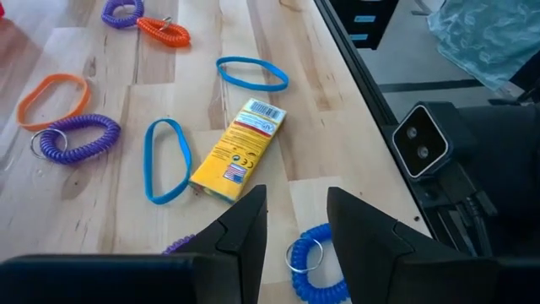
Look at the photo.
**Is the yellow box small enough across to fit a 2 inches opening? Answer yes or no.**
Yes.

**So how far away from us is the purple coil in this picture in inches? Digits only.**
8.6

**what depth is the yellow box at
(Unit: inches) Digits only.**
8.1

